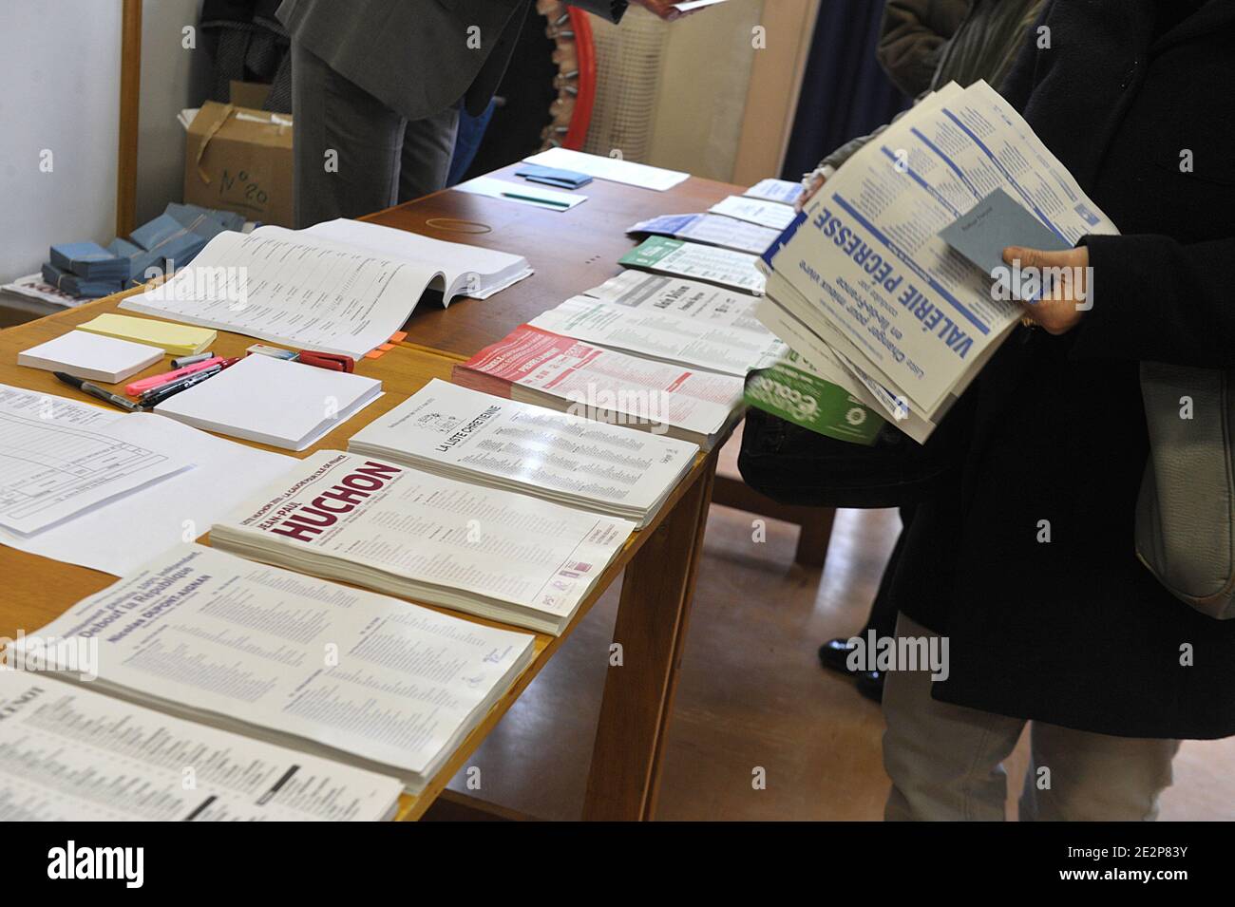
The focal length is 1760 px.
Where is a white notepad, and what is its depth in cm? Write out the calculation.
Pixel: (273, 403)
Endpoints: (155, 407), (379, 395)
Span in pixels = √((379 − 155)² + (407 − 395)²) = 224 px
Actual span ≈ 17.8 cm
Distance = focal length × actual span / span in pixels = 1760 × 17.8 / 224 = 139.9 cm
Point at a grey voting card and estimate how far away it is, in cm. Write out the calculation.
Pixel: (998, 232)
Endpoints: (939, 232), (1070, 243)
Span in pixels = √((1070 − 939)² + (243 − 232)²) = 131 px
Actual span ≈ 9.3 cm
Distance = focal length × actual span / span in pixels = 1760 × 9.3 / 131 = 124.9 cm
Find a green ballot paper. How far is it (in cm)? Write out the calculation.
Pixel: (810, 401)
Endpoints: (750, 373), (878, 432)
Span in pixels = √((878 − 750)² + (432 − 373)²) = 141 px
Actual span ≈ 11.5 cm
Distance = focal length × actual span / span in pixels = 1760 × 11.5 / 141 = 143.5 cm
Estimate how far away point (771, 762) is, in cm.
212.5
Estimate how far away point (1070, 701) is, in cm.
140.5
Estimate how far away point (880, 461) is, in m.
1.46
